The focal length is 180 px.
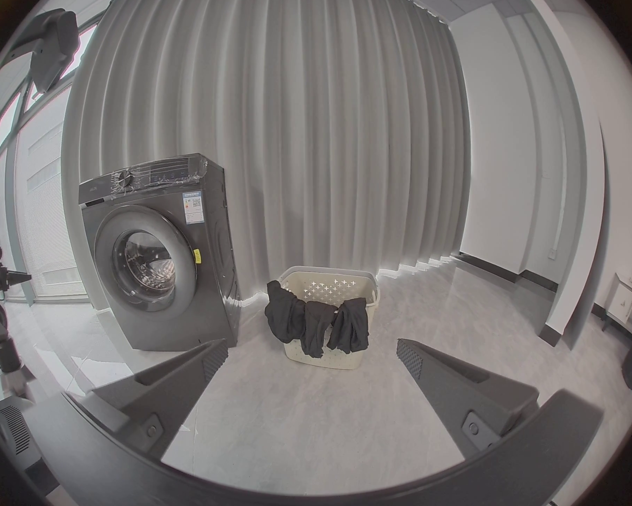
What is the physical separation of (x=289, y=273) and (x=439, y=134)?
1655 millimetres

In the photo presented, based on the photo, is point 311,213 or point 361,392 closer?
point 361,392

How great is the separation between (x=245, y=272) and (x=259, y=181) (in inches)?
22.09

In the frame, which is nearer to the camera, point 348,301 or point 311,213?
point 348,301

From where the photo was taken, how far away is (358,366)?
0.680 meters

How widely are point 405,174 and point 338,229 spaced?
0.680 meters

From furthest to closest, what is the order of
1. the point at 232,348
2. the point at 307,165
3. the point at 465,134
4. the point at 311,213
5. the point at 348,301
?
the point at 465,134, the point at 311,213, the point at 307,165, the point at 232,348, the point at 348,301

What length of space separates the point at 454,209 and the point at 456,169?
0.406 m

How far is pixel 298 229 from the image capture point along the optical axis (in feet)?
3.711

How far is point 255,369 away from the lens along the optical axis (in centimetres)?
66.7

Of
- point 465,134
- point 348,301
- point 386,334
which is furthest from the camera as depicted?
point 465,134

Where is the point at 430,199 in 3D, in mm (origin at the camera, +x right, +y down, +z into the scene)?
(993, -461, 1384)

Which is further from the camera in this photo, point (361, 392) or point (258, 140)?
point (258, 140)

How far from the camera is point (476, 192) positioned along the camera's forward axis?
144.7 cm

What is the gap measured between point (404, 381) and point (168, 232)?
40.41 inches

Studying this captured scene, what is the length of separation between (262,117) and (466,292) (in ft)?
5.926

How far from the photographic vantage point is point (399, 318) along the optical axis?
0.965 m

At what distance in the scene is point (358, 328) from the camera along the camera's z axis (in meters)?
0.502

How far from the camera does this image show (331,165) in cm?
102.7

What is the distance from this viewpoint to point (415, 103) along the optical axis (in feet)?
3.522

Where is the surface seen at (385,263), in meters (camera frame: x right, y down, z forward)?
(0.586, 0.090, 1.489)

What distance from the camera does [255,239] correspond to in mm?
1102

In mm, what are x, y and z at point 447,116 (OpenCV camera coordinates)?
(1195, -1230, 1175)
